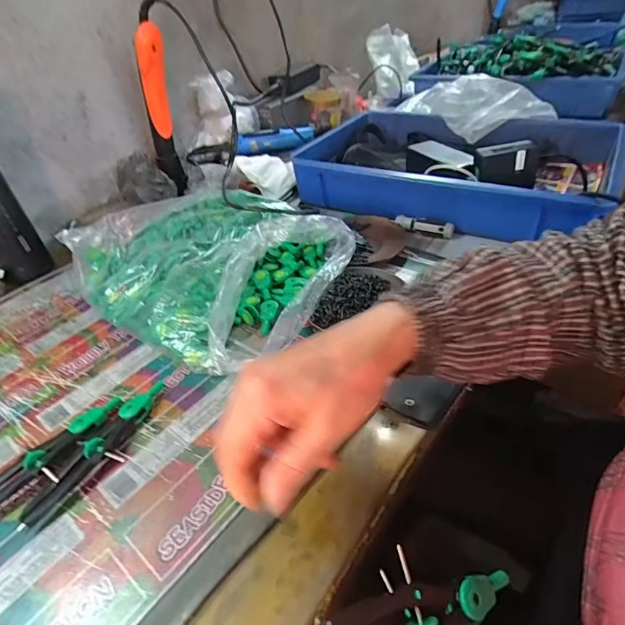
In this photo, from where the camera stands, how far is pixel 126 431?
1.165 feet

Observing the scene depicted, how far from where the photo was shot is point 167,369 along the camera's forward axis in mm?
414

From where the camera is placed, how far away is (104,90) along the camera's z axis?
678 millimetres

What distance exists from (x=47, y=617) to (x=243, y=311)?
28.4cm

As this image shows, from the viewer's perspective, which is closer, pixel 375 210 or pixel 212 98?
pixel 375 210

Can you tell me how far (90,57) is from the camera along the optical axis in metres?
0.650

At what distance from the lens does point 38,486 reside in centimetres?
32.4

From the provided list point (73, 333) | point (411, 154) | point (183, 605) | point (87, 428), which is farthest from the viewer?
point (411, 154)

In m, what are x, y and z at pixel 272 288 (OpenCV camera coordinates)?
(-0.048, -0.029, 0.489)

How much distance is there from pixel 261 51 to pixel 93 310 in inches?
27.31

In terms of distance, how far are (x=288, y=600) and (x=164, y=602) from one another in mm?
75

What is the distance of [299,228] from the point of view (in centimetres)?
52.4

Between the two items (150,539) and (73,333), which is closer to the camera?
(150,539)

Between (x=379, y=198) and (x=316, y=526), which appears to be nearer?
(x=316, y=526)

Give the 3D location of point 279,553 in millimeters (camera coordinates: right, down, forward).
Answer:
(-21, 156, 267)

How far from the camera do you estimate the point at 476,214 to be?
52.6cm

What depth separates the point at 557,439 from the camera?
52.9 centimetres

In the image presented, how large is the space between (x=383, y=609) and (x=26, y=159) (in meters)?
0.721

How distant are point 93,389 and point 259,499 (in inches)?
9.96

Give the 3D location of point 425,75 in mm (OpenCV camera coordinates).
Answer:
(296, -621, 1087)

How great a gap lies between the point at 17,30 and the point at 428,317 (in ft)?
2.285

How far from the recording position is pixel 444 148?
68.4cm

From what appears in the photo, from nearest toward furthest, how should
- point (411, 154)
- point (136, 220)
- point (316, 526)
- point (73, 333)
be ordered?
point (316, 526), point (73, 333), point (136, 220), point (411, 154)
